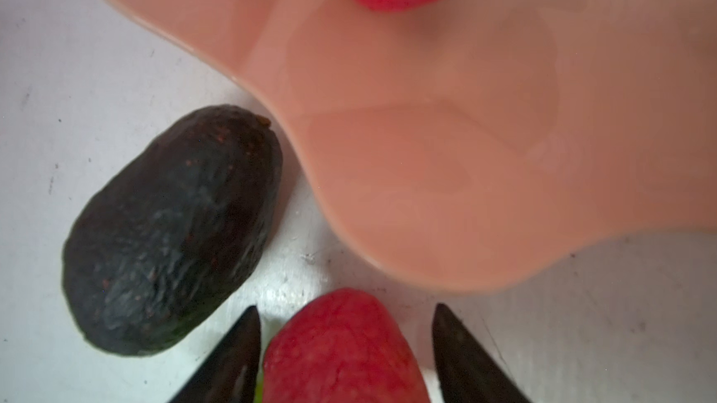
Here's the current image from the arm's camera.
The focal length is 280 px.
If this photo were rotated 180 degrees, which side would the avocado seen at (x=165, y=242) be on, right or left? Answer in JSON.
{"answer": "right"}
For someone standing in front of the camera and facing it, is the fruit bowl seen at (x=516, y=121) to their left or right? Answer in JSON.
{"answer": "left"}
